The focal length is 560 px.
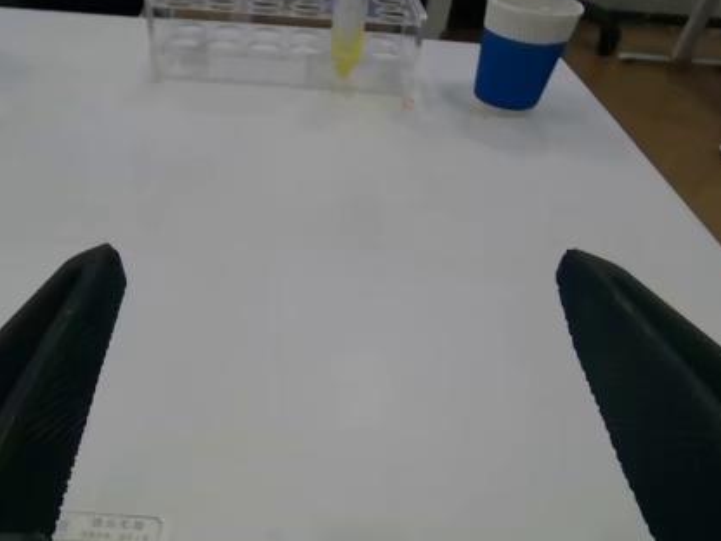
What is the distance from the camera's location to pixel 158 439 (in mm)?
237

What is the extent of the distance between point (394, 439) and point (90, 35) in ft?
1.770

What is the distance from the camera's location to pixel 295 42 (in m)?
0.519

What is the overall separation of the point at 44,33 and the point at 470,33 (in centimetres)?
278.5

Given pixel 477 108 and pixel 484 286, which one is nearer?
pixel 484 286

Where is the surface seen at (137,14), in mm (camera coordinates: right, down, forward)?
(-469, -539, 1154)

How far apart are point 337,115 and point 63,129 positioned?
224 millimetres

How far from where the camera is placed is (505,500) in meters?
0.243

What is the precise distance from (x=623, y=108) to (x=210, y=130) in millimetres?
2373

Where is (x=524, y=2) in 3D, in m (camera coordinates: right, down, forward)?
(0.137, -0.227, 0.502)

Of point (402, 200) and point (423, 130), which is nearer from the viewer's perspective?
point (402, 200)

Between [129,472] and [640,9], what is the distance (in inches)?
152.58

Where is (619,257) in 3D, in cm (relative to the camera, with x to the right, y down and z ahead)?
(16.6, -0.8, 38.4)

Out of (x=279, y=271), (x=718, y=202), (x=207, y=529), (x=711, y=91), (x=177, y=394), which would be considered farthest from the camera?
(x=711, y=91)

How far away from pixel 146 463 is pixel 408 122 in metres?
0.363

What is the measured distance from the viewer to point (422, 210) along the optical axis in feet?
1.302

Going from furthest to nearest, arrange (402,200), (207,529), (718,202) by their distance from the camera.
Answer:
1. (718,202)
2. (402,200)
3. (207,529)

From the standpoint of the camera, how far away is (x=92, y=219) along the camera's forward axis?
0.344m

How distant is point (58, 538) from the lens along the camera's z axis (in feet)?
0.650

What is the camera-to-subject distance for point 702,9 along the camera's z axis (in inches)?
107.40

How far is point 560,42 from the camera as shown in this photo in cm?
48.3

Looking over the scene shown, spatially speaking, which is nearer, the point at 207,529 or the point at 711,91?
the point at 207,529

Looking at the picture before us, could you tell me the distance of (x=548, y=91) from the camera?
57.5 centimetres
